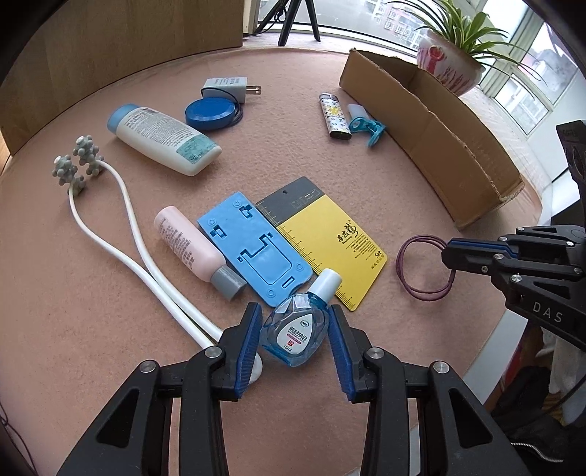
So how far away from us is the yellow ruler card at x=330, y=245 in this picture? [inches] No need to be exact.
Roughly 6 in

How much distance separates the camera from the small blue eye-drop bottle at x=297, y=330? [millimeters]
Roughly 108 mm

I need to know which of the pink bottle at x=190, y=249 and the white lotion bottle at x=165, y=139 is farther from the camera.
The white lotion bottle

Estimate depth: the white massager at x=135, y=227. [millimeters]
Roughly 126 mm

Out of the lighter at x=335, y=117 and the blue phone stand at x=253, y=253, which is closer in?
The blue phone stand

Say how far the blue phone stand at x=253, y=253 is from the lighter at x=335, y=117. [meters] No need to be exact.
Roughly 0.17 m

